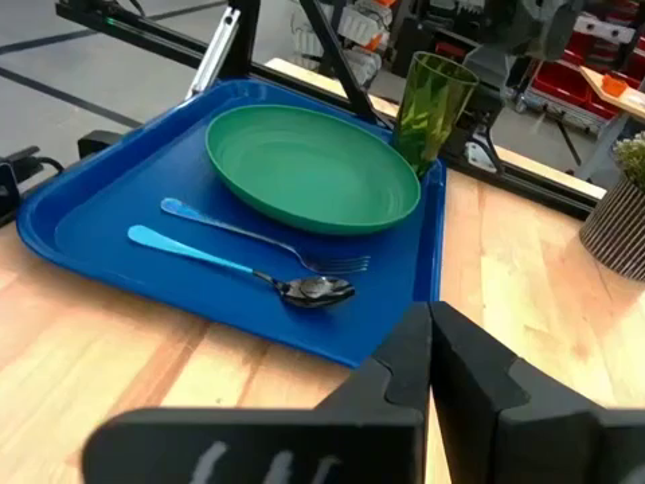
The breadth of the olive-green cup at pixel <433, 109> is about 7.5 cm.
